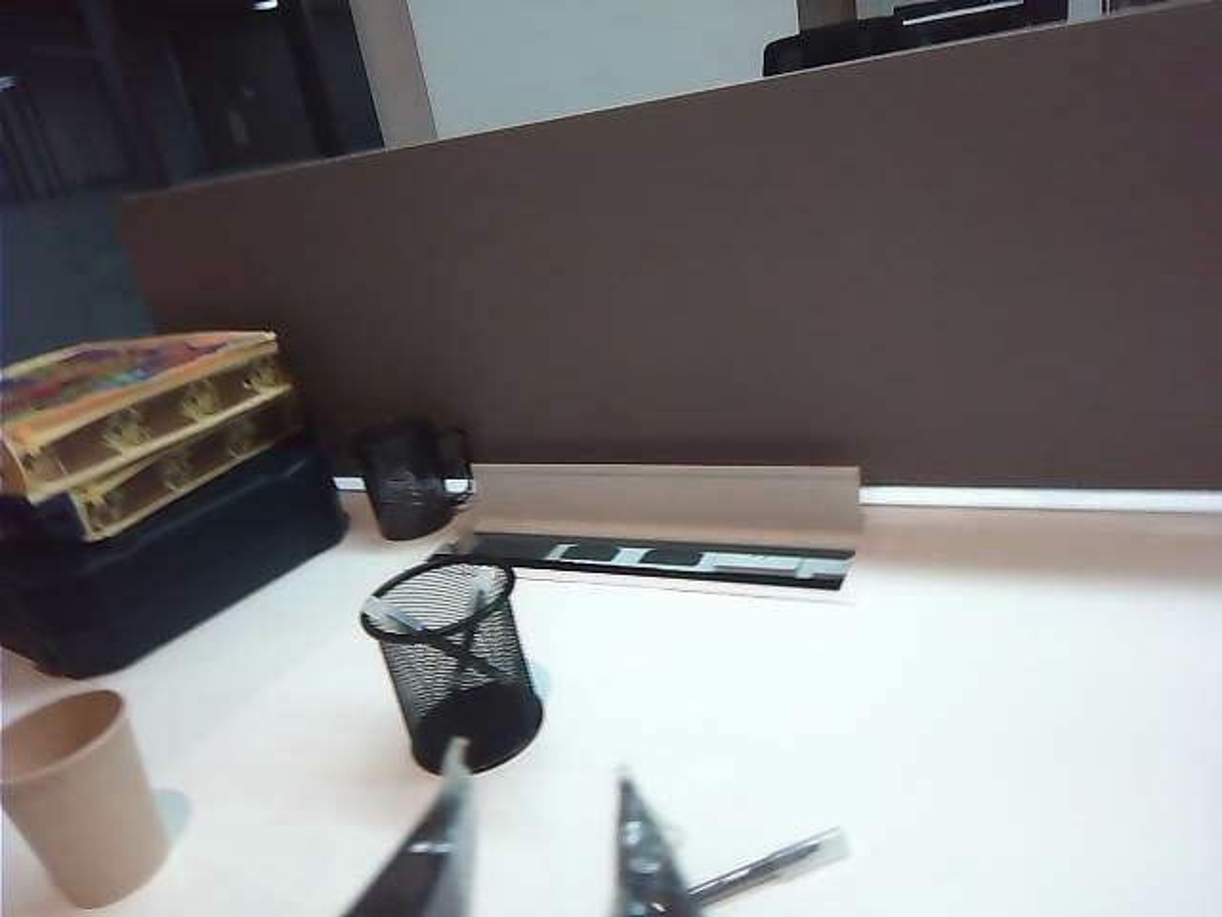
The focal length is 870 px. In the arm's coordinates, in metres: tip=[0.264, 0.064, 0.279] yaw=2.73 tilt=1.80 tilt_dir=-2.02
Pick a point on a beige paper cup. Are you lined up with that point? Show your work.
Beige paper cup: pixel (73, 788)
Spot straight below the gripper: below the picture
Error right in the picture: about -0.298 m
Error up in the picture: about 0.268 m
Picture right, in the arm's axes = (cos(yaw), sin(yaw)) = (cos(2.73), sin(2.73)) = (-0.916, 0.400)
Picture up, in the arm's axes = (-sin(yaw), cos(yaw)) = (-0.400, -0.916)
Move = error right * picture right + error up * picture up = -0.298 * (-0.916, 0.400) + 0.268 * (-0.400, -0.916) = (0.166, -0.365) m
Target = tip + move = (0.264, 0.064) + (0.166, -0.365) = (0.430, -0.301) m
Distance to move = sqrt(0.166^2 + (-0.365)^2) = 0.401 m
Lined up (within 0.02 m)? 0.401 >= 0.02, so no
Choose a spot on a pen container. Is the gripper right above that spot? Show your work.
Pen container: pixel (451, 648)
Spot straight below the gripper: below the picture
Error right in the picture: about -0.121 m
Error up in the picture: about 0.340 m
Picture right, in the arm's axes = (cos(yaw), sin(yaw)) = (cos(2.73), sin(2.73)) = (-0.916, 0.400)
Picture up, in the arm's axes = (-sin(yaw), cos(yaw)) = (-0.400, -0.916)
Move = error right * picture right + error up * picture up = -0.121 * (-0.916, 0.400) + 0.340 * (-0.400, -0.916) = (-0.025, -0.360) m
Target = tip + move = (0.264, 0.064) + (-0.025, -0.360) = (0.239, -0.296) m
Distance to move = sqrt((-0.025)^2 + (-0.360)^2) = 0.361 m
Lined up (within 0.02 m)? 0.361 >= 0.02, so no
